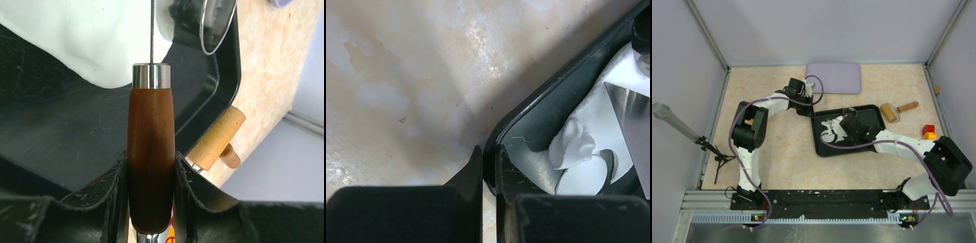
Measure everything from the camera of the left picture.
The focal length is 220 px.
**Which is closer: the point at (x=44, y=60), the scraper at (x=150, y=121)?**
the scraper at (x=150, y=121)

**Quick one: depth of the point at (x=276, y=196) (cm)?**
about 52.9 cm

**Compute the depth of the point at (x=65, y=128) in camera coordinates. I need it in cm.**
about 17.0 cm

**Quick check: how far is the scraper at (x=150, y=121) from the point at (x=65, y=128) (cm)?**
about 9.2 cm

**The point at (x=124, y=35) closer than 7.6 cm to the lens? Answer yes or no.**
no

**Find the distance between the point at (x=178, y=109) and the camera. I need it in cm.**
about 25.8 cm

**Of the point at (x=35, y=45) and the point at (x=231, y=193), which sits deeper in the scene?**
the point at (x=231, y=193)

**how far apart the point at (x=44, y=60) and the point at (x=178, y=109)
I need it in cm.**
about 15.4 cm

